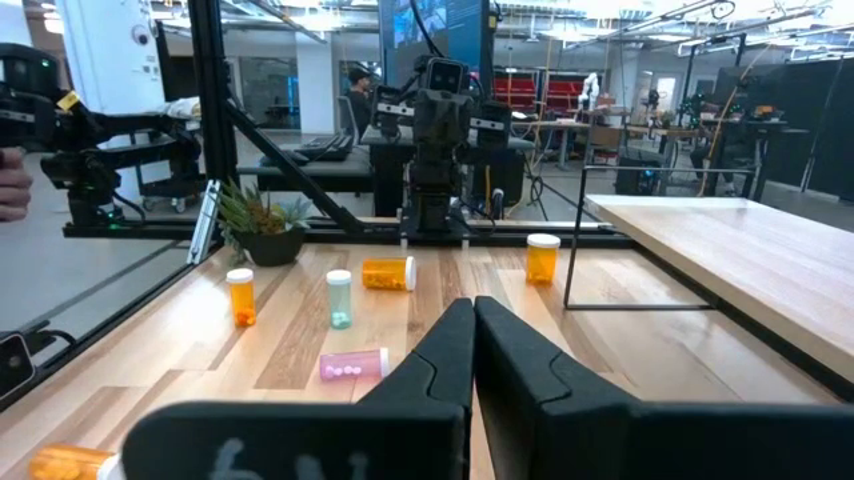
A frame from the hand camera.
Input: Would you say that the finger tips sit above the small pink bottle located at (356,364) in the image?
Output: Yes.
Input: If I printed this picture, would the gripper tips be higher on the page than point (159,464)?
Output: Yes.
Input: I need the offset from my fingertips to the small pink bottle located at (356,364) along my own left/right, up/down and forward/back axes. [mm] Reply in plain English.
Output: I'd say 87 mm to the left, 208 mm down and 262 mm forward.
